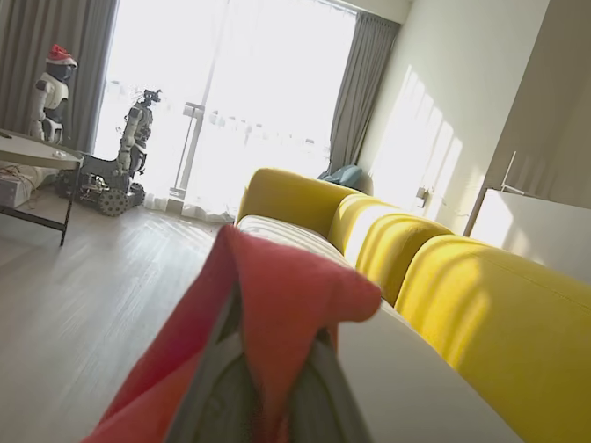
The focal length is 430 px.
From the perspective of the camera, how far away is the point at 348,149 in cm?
415.2

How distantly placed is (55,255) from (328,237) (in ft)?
5.533

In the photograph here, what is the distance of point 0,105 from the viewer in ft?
11.089

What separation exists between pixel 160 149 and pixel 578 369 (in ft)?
12.014

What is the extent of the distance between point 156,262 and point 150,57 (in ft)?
7.265

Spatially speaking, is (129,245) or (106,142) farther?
(106,142)

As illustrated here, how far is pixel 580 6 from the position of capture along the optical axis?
2.052 m

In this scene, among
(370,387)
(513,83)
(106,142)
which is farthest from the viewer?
(106,142)

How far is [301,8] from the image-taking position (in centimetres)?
398.9

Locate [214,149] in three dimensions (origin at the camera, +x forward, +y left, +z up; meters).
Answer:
(4.043, 0.766, 0.670)

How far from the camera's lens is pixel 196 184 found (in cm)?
405.6

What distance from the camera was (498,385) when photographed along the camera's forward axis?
1.123 metres

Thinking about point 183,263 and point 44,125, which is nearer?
point 183,263

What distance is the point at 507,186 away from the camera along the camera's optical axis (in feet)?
6.772

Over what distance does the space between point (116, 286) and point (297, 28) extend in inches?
119.10

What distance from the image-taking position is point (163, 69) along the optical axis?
3864 millimetres

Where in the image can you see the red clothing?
(286,282)

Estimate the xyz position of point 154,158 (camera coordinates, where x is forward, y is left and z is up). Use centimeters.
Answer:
(396.5, 131.2, 58.0)
